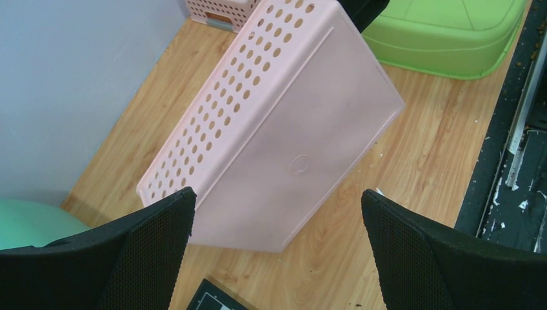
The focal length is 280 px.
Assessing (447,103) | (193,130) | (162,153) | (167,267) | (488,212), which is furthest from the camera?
(447,103)

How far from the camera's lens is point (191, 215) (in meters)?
0.144

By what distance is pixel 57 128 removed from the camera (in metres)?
0.536

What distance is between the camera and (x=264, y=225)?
350 millimetres

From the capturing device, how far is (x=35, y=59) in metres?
0.470

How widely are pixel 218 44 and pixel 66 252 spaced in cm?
66.2

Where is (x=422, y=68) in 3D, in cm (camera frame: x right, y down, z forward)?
(26.4, -16.3, 50.7)

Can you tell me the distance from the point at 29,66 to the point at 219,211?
45.6 cm

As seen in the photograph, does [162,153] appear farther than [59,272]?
Yes

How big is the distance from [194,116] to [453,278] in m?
0.252

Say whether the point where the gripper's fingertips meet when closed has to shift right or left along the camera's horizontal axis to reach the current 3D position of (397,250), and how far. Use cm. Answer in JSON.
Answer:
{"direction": "right", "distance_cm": 4.5}

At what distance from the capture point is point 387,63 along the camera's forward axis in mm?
533

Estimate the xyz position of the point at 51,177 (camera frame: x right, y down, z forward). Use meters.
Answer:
(-0.462, 0.041, 0.562)

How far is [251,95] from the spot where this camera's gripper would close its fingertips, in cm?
11.6

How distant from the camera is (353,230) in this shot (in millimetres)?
448

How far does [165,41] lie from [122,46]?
115 millimetres

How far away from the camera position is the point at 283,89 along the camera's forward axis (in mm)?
233

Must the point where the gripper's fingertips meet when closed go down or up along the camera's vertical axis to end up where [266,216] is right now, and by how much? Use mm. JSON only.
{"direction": "down", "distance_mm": 53}

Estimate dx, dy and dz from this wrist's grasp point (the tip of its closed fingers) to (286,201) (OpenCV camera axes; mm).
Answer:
(11, 35, 194)

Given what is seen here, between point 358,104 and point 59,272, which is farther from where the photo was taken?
point 358,104

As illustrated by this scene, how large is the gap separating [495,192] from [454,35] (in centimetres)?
25.3

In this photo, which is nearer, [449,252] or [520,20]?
[449,252]

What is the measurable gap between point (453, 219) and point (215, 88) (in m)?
0.394

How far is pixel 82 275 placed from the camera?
6.5 cm

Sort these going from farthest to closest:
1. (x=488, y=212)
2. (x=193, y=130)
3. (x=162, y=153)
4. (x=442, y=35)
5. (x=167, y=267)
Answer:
(x=442, y=35), (x=488, y=212), (x=162, y=153), (x=193, y=130), (x=167, y=267)

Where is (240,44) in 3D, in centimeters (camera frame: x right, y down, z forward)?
(-3.6, -10.7, 26.3)

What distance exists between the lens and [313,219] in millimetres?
467
